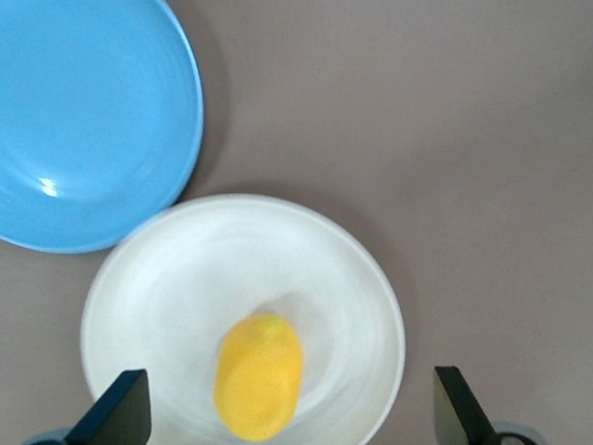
Operator: Give a pixel on the lemon, and its distance along the optical axis in centimetres.
Robot: (257, 375), 30.6 centimetres
